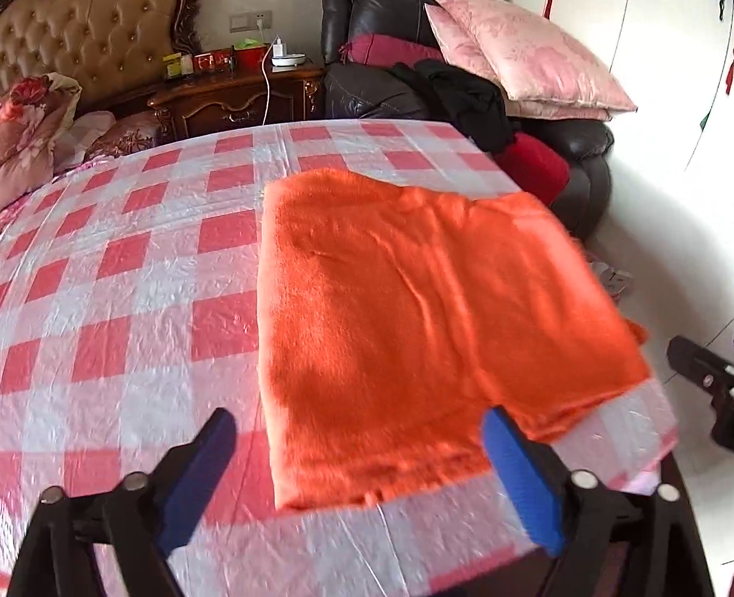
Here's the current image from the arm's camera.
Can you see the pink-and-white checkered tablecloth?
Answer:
yes
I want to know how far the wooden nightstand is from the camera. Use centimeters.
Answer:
roughly 88.3 centimetres
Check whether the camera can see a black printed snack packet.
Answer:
no
